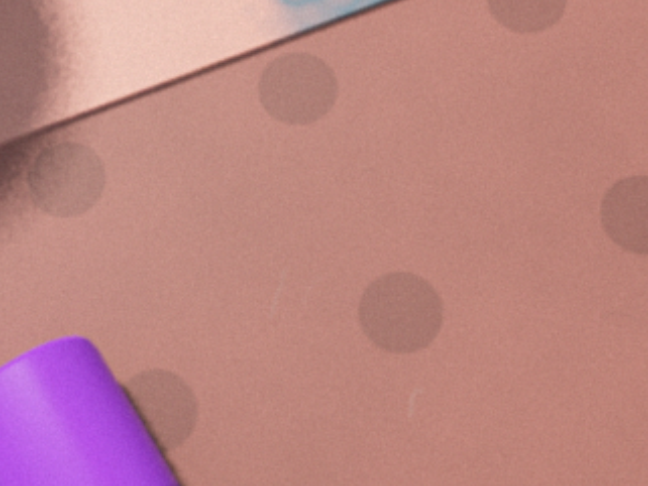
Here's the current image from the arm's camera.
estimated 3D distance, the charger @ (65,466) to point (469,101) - 5 inches
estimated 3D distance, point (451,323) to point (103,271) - 3 inches
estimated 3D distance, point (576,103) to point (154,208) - 4 inches
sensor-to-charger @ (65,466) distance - 6 inches
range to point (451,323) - 8 inches
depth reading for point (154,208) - 8 inches
